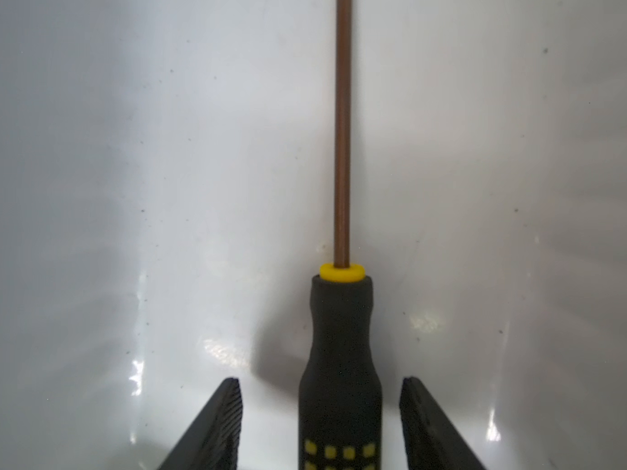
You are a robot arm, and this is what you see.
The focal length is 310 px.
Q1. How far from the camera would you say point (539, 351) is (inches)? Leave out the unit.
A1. 3.7

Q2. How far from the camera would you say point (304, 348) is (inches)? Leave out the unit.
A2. 4.3

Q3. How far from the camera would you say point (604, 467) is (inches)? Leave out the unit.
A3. 2.9

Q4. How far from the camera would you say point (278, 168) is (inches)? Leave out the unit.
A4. 3.9

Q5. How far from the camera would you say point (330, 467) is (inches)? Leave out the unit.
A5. 3.4

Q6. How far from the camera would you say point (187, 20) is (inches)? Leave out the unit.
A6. 3.7

